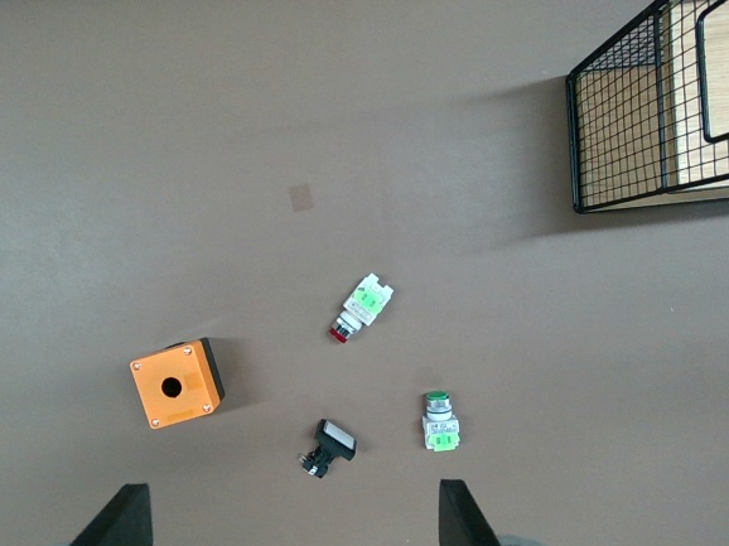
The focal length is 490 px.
- the orange box at <178, 378>_width: 9cm
